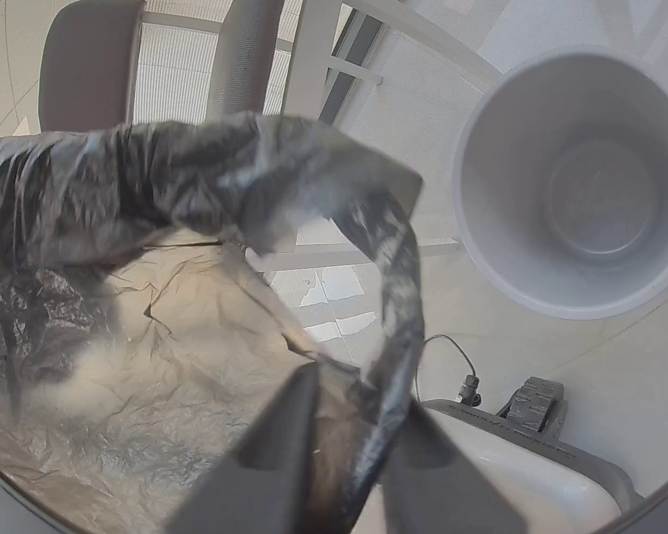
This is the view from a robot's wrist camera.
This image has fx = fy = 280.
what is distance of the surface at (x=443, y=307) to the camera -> 23.0 in
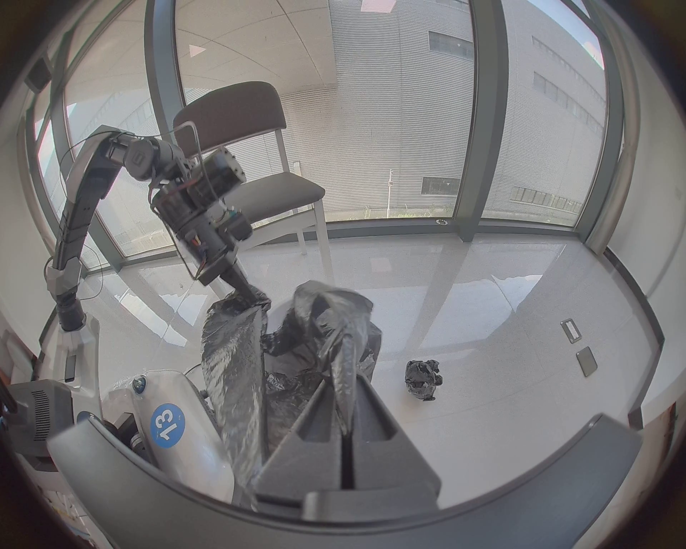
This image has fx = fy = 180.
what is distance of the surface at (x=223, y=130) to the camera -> 18.0 in
